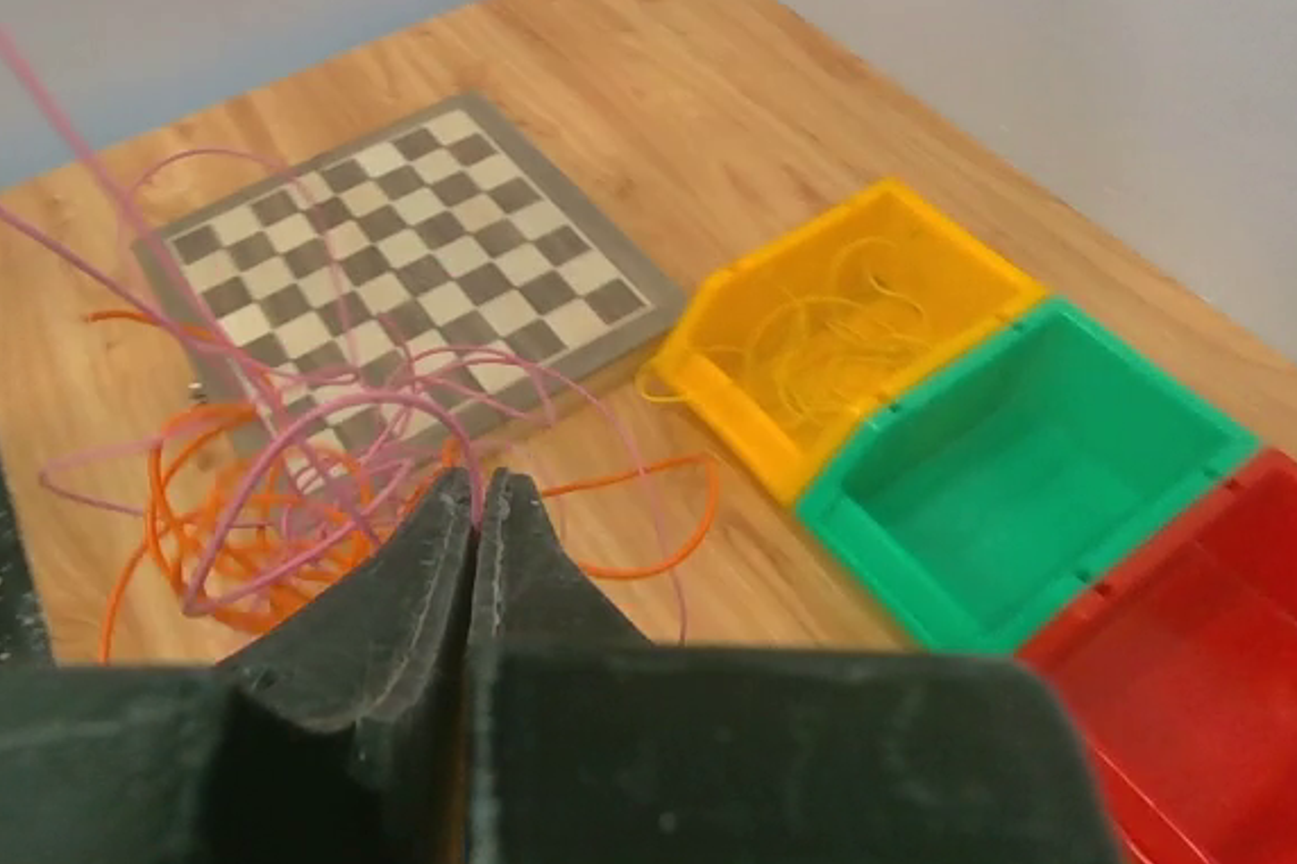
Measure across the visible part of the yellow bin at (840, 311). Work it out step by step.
Physical size ~ 18.3 cm
Edge pixels: (709, 423), (954, 224)
Size in the image = sqrt((954 - 709)**2 + (423 - 224)**2) = 316 px
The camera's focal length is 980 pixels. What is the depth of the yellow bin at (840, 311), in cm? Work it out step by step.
Depth = focal length * physical size / size in the image = 980 * 18.3 / 316 = 56.8 cm
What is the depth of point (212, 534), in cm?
55.7
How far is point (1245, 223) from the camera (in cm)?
56.2
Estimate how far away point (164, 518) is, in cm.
57.9
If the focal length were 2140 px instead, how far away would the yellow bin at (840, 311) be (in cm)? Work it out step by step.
Depth = focal length * physical size / size in the image = 2140 * 18.3 / 316 = 123.9 cm
